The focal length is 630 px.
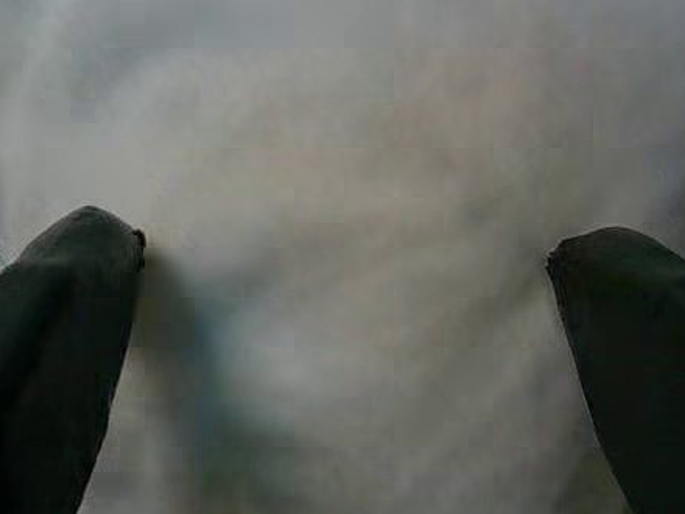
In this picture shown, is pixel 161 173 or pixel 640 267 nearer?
pixel 640 267

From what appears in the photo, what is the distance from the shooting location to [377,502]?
0.11m

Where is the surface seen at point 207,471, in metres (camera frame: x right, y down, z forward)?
(-0.023, 0.037, 0.111)

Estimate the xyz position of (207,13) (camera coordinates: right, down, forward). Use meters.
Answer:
(-0.022, -0.040, 0.102)

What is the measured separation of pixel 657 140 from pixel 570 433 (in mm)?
49

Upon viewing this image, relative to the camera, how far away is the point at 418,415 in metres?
0.10

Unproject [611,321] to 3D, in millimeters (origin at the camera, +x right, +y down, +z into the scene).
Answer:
(36, 9, 90)

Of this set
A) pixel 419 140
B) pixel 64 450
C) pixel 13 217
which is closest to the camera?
pixel 64 450

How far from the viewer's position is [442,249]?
10.0 centimetres

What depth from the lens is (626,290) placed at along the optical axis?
85mm

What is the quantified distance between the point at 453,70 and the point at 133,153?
2.16 inches

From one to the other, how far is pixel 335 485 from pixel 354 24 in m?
0.07

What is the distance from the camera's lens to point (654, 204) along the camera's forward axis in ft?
0.35

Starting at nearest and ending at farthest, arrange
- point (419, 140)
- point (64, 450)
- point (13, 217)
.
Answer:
point (64, 450) < point (419, 140) < point (13, 217)

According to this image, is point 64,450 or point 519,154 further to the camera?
point 519,154

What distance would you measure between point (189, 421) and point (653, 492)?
69mm

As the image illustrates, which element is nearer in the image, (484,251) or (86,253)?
(86,253)

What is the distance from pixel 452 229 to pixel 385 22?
0.110 ft

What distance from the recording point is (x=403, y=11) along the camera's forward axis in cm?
9.7

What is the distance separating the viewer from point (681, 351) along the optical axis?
7.4cm

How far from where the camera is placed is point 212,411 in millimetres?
108

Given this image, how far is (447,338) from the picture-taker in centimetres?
10.3

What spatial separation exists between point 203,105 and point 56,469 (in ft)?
0.19
